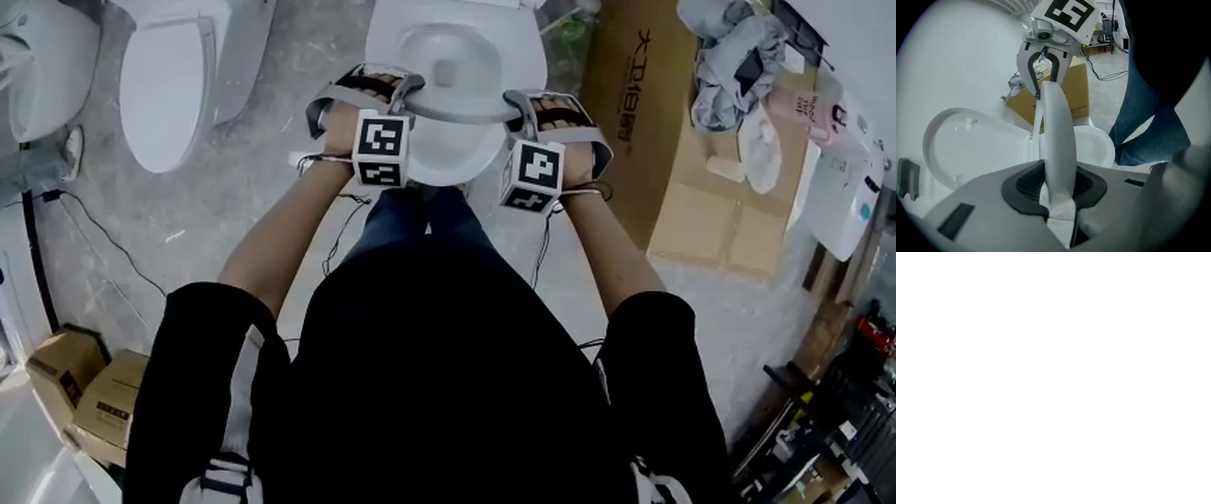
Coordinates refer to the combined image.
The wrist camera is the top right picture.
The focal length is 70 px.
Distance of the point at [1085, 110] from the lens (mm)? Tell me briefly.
From where the picture was taken, the point at [1085, 110] is about 826 mm away.

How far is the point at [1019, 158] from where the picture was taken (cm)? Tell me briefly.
From the lens, the point at [1019, 158] is about 42 cm away.

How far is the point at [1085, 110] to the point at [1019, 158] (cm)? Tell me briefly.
Between the point at [1085, 110] and the point at [1019, 158], the distance is 81 cm.

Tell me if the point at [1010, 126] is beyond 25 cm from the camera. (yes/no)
Yes

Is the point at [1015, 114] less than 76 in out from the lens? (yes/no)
Yes

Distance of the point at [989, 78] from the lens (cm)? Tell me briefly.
The z-distance from the camera to the point at [989, 78] is 52 cm.

